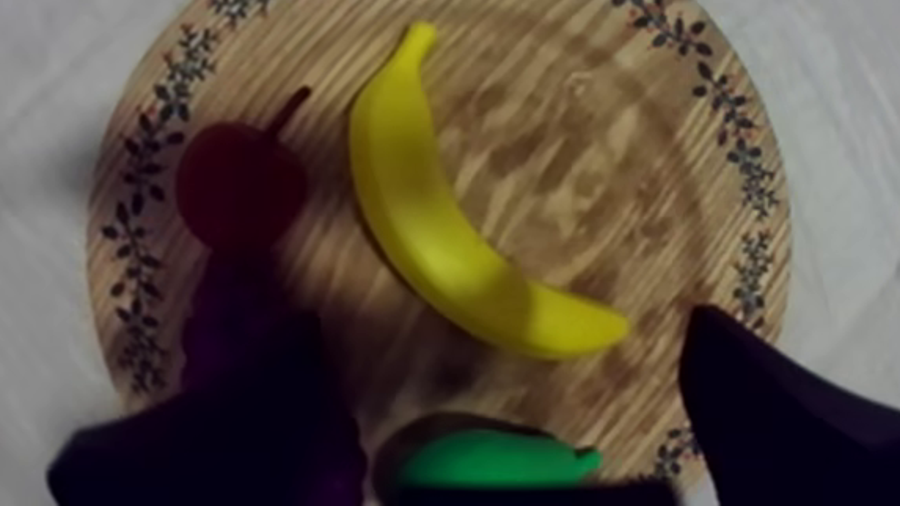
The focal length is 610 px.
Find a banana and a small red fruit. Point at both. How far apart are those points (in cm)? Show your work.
Banana: at (439, 245), depth: about 22.1 cm
Small red fruit: at (236, 183), depth: about 20.0 cm
Gap in the image plane: about 7.4 cm
Depth gap = 22.1 - 20.0 = 2.1 cm
Straight-line distance = sqrt(gap in the image plane^2 + depth gap^2) = sqrt(7.4^2 + 2.1^2) = 7.7 cm
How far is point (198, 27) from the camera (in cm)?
22.3
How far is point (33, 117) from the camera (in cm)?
21.2
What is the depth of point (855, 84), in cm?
30.1
